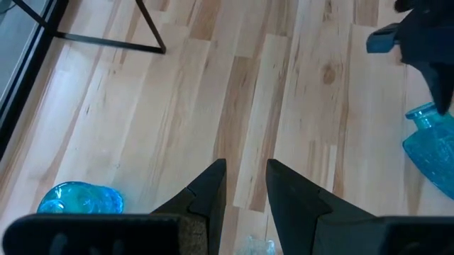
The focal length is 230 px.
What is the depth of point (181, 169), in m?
0.34
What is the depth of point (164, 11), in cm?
40.1
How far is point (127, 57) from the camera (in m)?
0.38
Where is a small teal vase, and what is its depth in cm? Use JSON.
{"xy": [74, 197], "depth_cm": 25.3}
